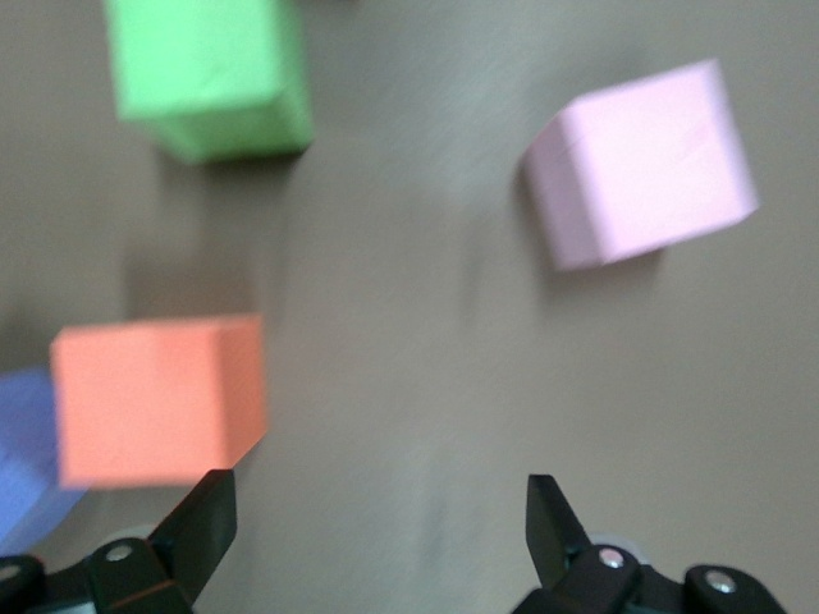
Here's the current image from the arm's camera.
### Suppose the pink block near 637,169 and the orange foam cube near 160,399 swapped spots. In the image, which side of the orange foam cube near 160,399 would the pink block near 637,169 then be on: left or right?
left

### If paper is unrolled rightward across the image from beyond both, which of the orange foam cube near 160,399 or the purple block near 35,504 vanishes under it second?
the orange foam cube

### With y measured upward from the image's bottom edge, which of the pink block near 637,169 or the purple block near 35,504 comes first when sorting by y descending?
the pink block

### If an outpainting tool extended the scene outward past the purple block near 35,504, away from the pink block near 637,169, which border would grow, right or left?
left

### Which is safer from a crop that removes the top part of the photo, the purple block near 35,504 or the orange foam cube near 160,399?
the purple block

